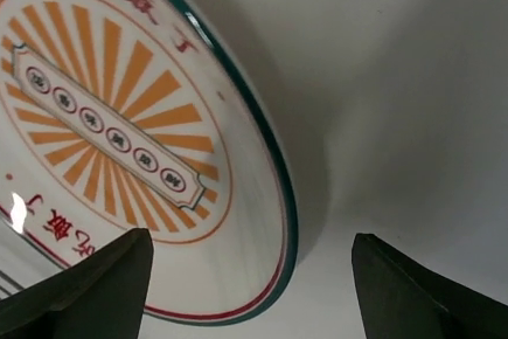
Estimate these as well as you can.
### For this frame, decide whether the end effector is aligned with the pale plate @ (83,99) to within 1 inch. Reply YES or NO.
NO.

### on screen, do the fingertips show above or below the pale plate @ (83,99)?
Below.

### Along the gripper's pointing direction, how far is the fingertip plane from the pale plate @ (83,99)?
Approx. 2.7 inches.

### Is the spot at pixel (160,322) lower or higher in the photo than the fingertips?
Lower.

